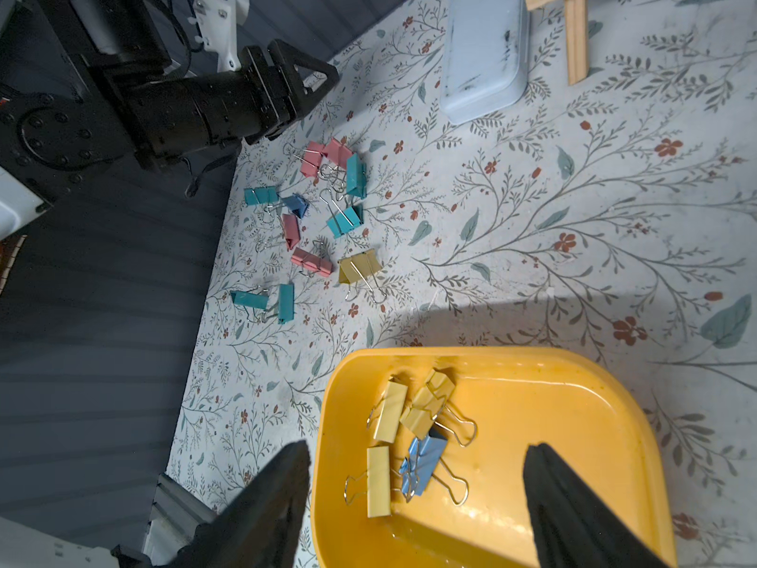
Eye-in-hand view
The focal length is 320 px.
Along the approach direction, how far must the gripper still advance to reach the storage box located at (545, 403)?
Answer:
111 mm
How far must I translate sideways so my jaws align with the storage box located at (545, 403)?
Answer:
right: 92 mm
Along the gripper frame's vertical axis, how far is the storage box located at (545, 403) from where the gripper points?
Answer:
down: 95 mm
